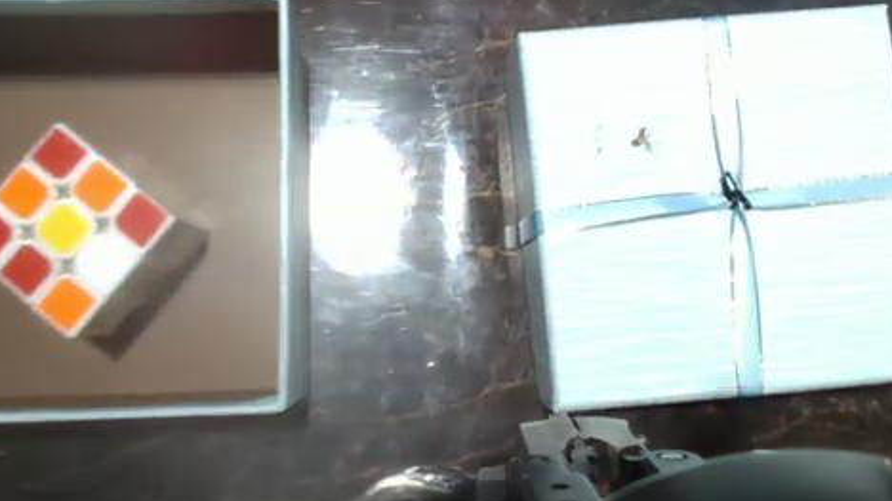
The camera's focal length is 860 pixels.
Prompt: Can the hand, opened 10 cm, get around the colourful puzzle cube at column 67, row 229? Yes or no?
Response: yes

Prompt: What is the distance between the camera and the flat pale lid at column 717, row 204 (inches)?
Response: about 13.3 in

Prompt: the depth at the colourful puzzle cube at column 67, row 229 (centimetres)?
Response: about 30.3 cm

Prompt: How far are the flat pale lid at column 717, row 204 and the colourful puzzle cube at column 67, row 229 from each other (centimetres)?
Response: about 24.2 cm

